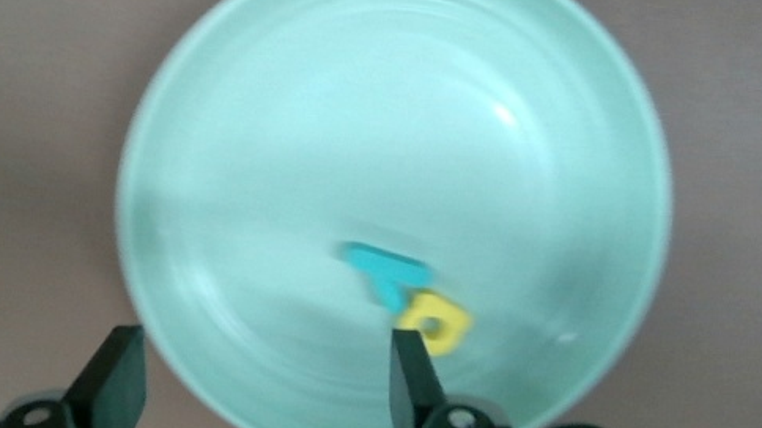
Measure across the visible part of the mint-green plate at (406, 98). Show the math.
Physical size ≈ 20.0 cm
Opposite edges: (122, 265), (660, 134)
Apparent size = √((660 − 122)² + (265 − 134)²) = 554 px
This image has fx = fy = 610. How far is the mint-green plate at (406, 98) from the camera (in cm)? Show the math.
Distance = focal length × physical size ÷ apparent size = 610 × 20.0 ÷ 554 = 22.0 cm
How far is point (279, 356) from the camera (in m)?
0.248
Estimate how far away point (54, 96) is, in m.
0.240
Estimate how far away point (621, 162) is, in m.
0.227
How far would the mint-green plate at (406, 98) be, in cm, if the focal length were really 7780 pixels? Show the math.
Distance = focal length × physical size ÷ apparent size = 7780 × 20.0 ÷ 554 = 280.9 cm
